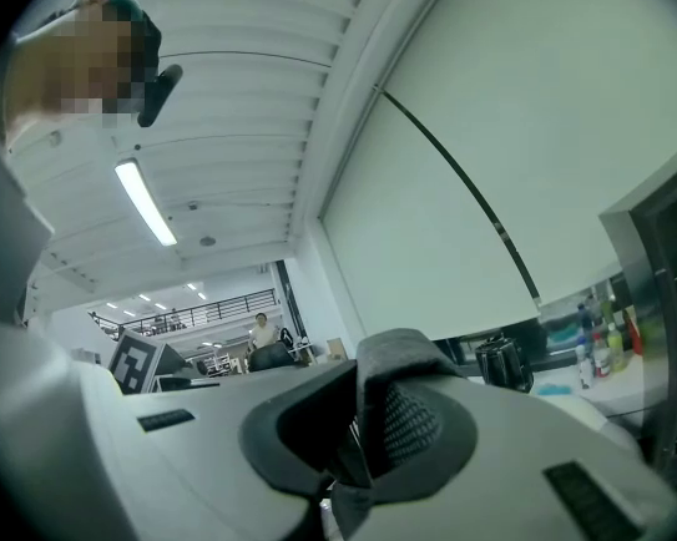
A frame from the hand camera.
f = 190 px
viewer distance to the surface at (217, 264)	299 centimetres
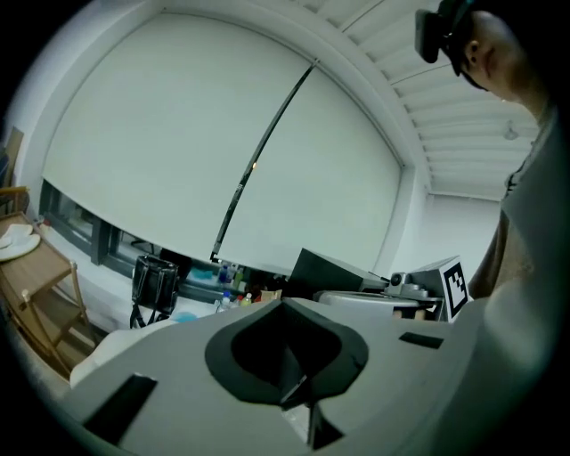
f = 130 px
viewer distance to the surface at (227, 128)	62 centimetres
